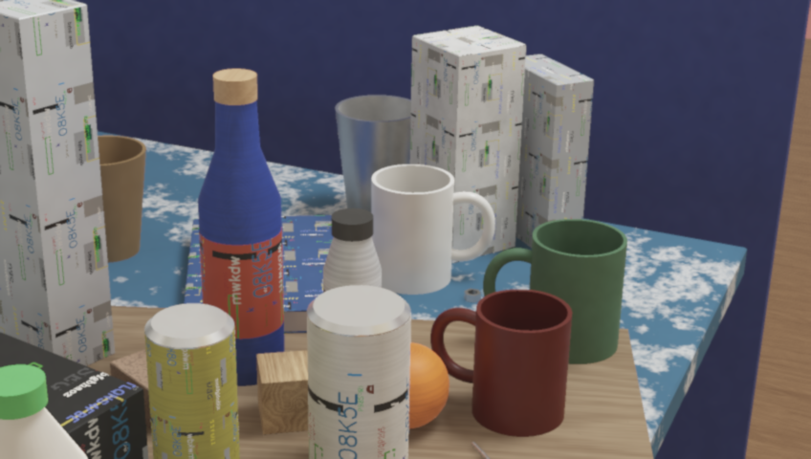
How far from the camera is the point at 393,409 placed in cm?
82.8

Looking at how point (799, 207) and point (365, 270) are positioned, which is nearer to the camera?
point (365, 270)

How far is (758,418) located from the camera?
253.8 cm

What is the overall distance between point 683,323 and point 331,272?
1.058ft

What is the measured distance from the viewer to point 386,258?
111.0cm

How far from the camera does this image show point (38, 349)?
86.5cm

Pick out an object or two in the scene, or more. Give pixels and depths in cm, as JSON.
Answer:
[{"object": "can", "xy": [359, 374], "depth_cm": 80.8}, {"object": "cup", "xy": [371, 142], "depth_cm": 120.3}]

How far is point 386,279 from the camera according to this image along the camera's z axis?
1118 mm

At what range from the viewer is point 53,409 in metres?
0.796

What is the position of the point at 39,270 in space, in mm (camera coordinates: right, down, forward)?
(-264, 29, 940)

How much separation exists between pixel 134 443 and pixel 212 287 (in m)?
0.153

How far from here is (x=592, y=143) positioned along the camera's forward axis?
54.11 inches

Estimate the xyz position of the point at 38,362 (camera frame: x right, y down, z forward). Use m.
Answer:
(-0.239, 0.087, 0.849)

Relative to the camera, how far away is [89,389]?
81.9cm

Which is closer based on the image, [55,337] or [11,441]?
[11,441]

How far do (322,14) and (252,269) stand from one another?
58.2 cm

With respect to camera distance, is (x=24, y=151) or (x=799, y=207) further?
(x=799, y=207)

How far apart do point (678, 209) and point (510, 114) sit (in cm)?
29.8
